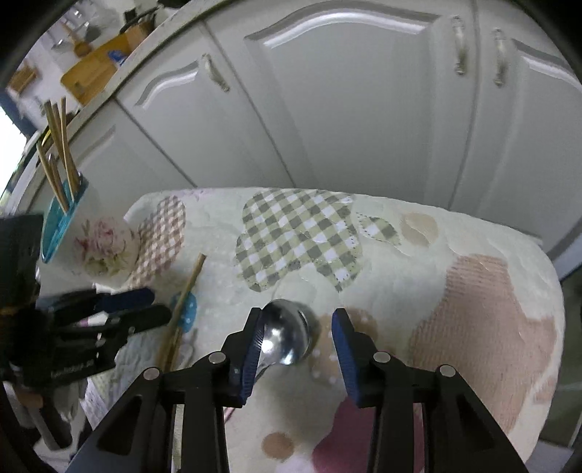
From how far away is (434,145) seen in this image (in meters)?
0.34

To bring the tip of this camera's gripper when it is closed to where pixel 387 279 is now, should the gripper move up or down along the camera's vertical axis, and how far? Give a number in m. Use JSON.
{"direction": "up", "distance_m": 0.023}

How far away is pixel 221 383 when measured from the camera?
70mm

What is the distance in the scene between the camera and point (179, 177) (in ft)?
2.46

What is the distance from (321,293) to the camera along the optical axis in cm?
14.3

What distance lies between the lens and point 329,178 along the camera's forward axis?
0.56 m

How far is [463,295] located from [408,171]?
42.4cm

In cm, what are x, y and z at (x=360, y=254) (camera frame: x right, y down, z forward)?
(4.4, -0.2, 14.3)

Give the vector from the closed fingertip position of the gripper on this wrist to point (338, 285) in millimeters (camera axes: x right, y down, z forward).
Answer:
(28, -19, 12)

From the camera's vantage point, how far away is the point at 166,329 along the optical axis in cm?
17.3

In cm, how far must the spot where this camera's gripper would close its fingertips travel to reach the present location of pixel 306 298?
2.0

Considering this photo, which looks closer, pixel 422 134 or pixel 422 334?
pixel 422 334

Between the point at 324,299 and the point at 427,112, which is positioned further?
the point at 427,112

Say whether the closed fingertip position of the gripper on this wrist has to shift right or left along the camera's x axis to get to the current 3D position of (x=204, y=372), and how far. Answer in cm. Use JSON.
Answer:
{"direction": "left", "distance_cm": 3.4}

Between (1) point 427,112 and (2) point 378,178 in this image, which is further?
(2) point 378,178

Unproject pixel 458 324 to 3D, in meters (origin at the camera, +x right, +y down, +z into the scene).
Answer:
(0.098, 0.039, 0.103)

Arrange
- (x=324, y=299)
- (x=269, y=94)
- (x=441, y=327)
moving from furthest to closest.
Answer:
(x=269, y=94) → (x=324, y=299) → (x=441, y=327)

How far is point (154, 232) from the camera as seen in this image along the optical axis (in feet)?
0.81

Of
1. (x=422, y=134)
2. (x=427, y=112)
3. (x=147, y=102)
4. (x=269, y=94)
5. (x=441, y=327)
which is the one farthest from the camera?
(x=147, y=102)

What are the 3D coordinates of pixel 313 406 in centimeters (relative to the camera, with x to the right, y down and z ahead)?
(1.2, 8.9, 11.3)

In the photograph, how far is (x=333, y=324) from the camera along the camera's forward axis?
117 mm

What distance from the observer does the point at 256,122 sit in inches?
17.66

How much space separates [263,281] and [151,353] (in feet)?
0.45

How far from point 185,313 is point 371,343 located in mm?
153

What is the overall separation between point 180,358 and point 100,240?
166mm

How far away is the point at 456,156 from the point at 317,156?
326 millimetres

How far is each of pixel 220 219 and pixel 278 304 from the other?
11.6 cm
